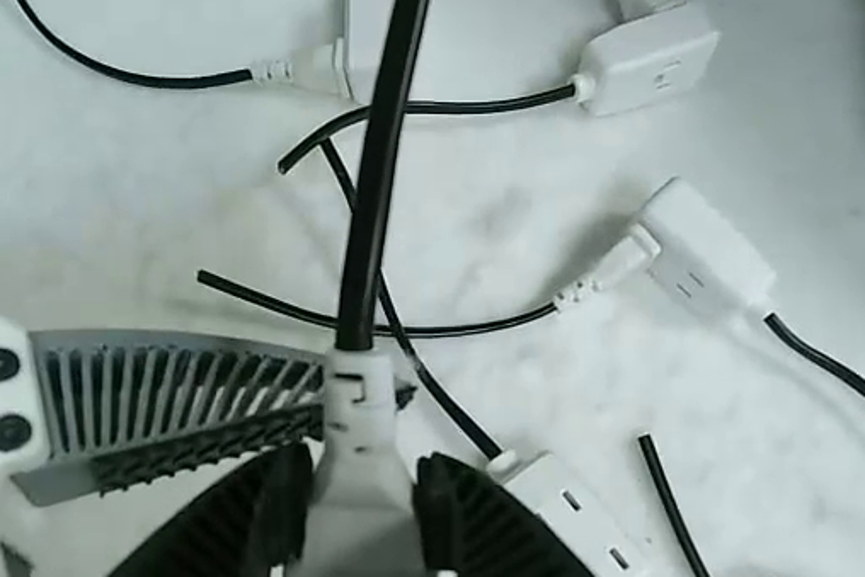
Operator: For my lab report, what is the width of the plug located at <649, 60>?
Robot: I'd estimate 3.4 cm.
